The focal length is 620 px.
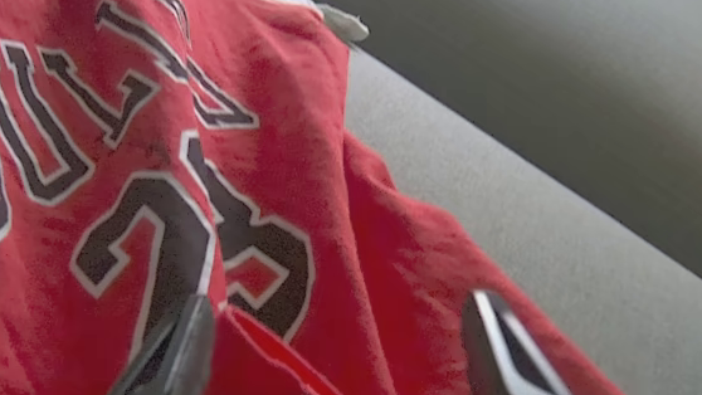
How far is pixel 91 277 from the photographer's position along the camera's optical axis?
0.168 metres

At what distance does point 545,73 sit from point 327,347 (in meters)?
0.393

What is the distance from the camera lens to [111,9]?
0.224 meters

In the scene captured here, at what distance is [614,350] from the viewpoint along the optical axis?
268 mm

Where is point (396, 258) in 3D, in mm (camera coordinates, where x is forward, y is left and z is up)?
(204, -15, -20)

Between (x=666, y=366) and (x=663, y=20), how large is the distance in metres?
0.492

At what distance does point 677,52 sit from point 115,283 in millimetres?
608

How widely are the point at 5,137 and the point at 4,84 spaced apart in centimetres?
2.3

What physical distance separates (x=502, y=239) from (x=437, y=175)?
1.67 inches

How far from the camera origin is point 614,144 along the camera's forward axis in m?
0.496

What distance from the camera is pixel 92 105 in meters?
0.208

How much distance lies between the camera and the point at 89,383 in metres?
0.151

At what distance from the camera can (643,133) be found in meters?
0.502

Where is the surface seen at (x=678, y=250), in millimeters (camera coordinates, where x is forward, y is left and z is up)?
(491, -252, -42)

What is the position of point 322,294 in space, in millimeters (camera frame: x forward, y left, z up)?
(183, 8, -29)

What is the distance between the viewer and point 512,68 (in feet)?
1.650

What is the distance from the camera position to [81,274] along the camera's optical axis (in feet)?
0.555
